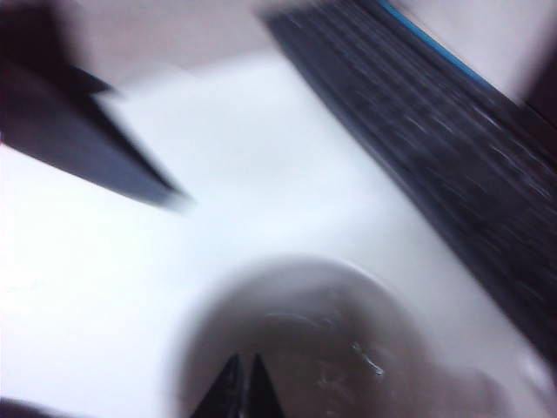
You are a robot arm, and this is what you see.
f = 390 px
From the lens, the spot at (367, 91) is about 36.2 centimetres away.
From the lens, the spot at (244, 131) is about 36.8 centimetres away.
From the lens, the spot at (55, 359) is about 24.8 centimetres away.
